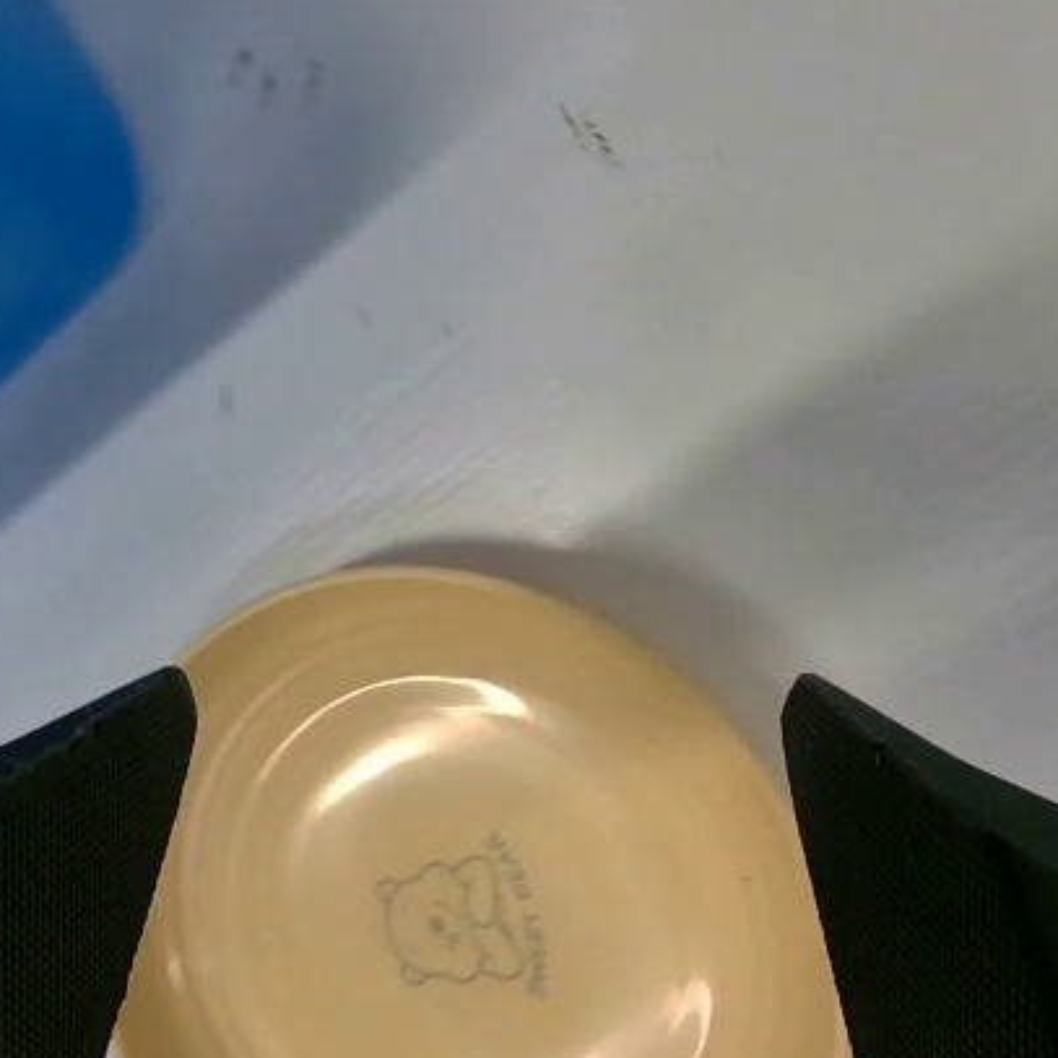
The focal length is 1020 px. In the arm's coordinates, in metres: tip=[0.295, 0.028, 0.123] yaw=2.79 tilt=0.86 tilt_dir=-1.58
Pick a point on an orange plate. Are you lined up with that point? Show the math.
Orange plate: pixel (482, 937)
Spot straight below the gripper: (657, 614)
Gap right in the picture ≈ -0.045 m
Gap up in the picture ≈ -0.088 m
Picture right, in the arm's axes = (cos(yaw), sin(yaw)) = (cos(2.79), sin(2.79)) = (-0.939, 0.344)
Picture up, in the arm's axes = (-sin(yaw), cos(yaw)) = (-0.344, -0.939)
Move = gap right × picture right + gap up × picture up = -0.045 × (-0.939, 0.344) + (-0.088) × (-0.344, -0.939) = (0.073, 0.067) m
Target = tip + move = (0.295, 0.028) + (0.073, 0.067) = (0.368, 0.095) m
Length of the move = √(0.073² + 0.067²) = 0.099 m
Lined up (within 0.02 m)? 0.099 ≥ 0.02, so no
